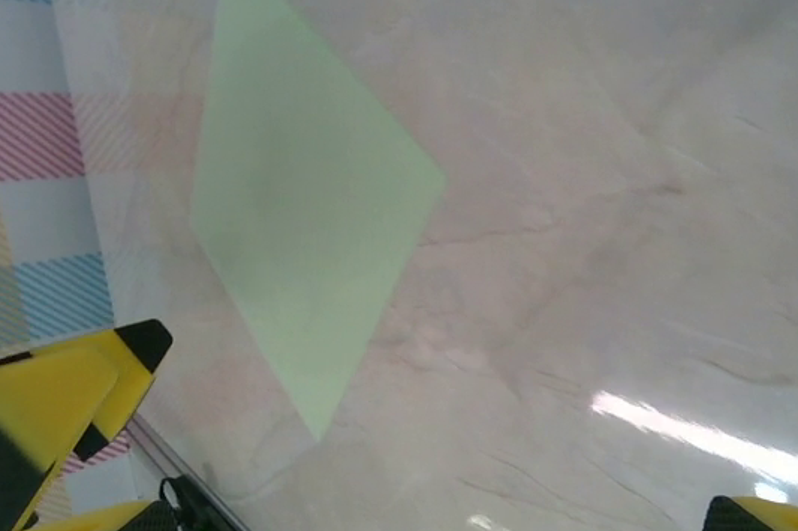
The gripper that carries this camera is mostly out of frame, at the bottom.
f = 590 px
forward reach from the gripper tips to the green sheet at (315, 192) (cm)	21
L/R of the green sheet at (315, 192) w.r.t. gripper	left
